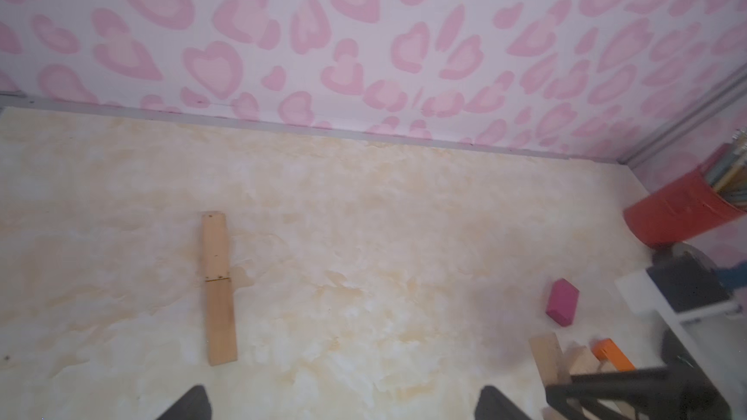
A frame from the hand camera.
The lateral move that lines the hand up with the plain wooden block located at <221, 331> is 0.116 m left.
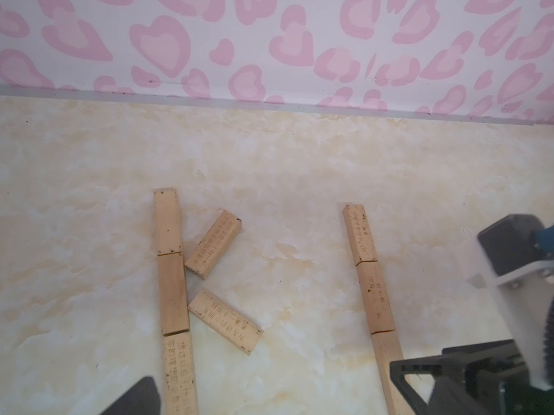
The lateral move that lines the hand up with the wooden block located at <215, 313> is 0.077 m left.
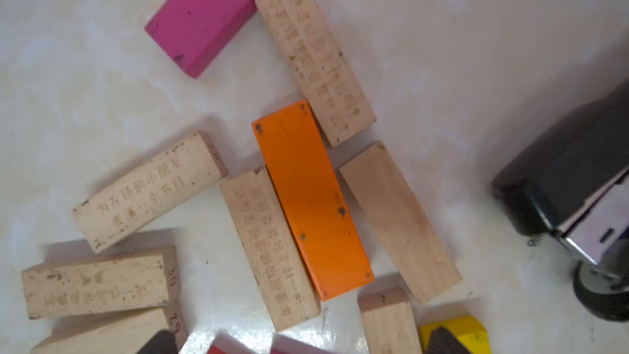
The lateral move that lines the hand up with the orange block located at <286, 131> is 0.006 m left.
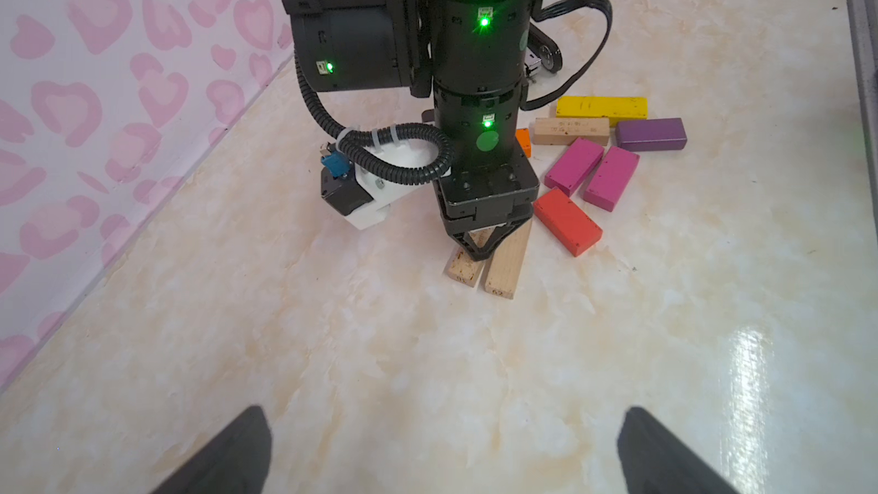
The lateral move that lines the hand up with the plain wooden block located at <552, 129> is 0.115 m right.
